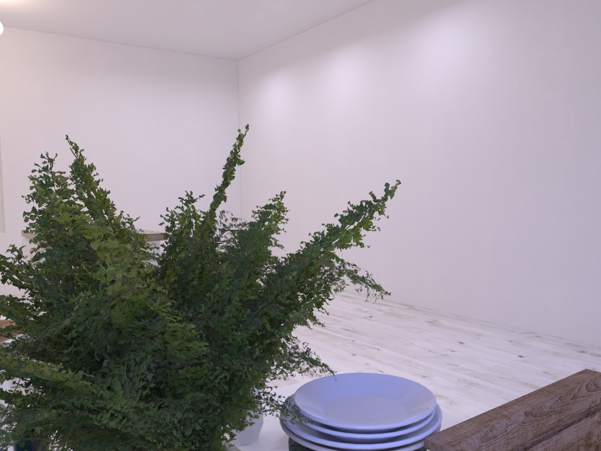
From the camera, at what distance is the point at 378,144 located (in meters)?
5.12

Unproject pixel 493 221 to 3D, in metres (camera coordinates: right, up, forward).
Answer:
(1.53, 0.03, 4.12)

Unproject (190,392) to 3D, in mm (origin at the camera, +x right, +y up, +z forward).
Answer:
(-101, -153, 478)

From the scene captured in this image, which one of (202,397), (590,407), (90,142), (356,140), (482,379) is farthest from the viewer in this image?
(90,142)

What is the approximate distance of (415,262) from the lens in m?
4.81

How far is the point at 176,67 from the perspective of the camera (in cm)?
678

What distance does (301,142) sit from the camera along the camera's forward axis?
6.15m

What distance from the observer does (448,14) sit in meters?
4.37

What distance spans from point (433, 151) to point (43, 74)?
4.40 meters

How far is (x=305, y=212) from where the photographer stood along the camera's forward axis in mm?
6170

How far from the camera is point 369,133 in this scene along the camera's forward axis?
5.21m

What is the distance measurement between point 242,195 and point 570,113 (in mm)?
4651

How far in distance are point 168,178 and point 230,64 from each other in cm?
184

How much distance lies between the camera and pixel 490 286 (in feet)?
13.7

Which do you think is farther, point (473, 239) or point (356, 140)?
point (356, 140)

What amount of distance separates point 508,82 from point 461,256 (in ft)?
4.71

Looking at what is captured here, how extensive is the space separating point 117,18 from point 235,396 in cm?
579

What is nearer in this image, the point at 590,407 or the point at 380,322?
the point at 590,407

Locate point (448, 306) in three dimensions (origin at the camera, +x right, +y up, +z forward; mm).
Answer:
(1288, -707, 4525)

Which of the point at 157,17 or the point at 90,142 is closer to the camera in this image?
the point at 157,17

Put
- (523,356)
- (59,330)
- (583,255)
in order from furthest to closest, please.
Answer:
(583,255) > (523,356) > (59,330)

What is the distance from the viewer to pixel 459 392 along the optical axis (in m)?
2.77

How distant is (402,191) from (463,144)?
780mm
